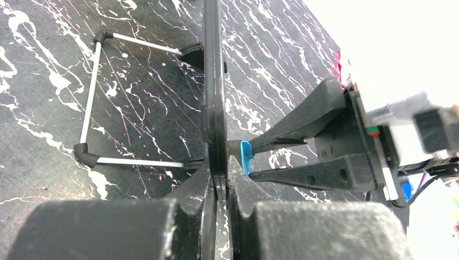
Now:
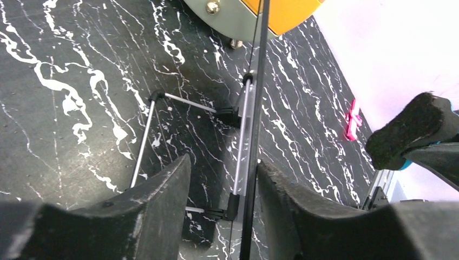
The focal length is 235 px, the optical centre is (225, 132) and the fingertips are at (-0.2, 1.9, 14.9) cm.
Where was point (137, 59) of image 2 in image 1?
[74, 2]
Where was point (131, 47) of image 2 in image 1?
out of view
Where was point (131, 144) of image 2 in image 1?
[78, 94]
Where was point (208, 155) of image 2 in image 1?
[182, 104]
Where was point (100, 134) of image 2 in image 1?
[30, 83]
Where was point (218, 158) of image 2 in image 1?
[195, 108]
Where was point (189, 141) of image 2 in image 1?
[155, 90]
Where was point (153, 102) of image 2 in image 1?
[100, 44]
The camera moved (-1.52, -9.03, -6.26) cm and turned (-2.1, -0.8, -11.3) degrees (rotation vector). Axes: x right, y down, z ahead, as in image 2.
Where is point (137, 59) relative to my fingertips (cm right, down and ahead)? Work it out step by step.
In image 1: (74, 2)
Lens distortion: small
Without the rotation = (74, 2) rotated by (2.1, 0.8, 11.3) degrees = (105, -36)
Disparity in y = -36 - 59 = -95 px
Pixels from centre = -36 - 132 = -168 px
Depth = (focal length * move down - pixels from centre * move ahead) / disparity = (235 * (-9.03) - (-168) * (-6.26)) / (-95) = (-2122.05 - 1051.68) / (-95) = -3173.73 / (-95) = 33.4 cm
Right of the camera = (x - centre x) * depth / focal length = (137 - 225) * 33.4 / 235 = -12.5 cm
Down from the camera = (y - centre y) * depth / focal length = (59 - 132) * 33.4 / 235 = -10.4 cm
From the fingertips = (right, down, depth) - fingertips = (-12.5, -10.4, 33.4) - (-0.2, 1.9, 14.9) = (-12.3, -12.3, 18.5) cm
Between the fingers? no
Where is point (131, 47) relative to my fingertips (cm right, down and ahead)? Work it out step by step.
In image 1: out of view, so can't triangulate
Depth by eye: about 32.8 cm
Right of the camera: about -13.3 cm
Down from the camera: about -11.9 cm
From the fingertips = (right, down, depth) - fingertips = (-13.3, -11.9, 32.8) - (-0.2, 1.9, 14.9) = (-13.1, -13.8, 17.9) cm
Between the fingers? no
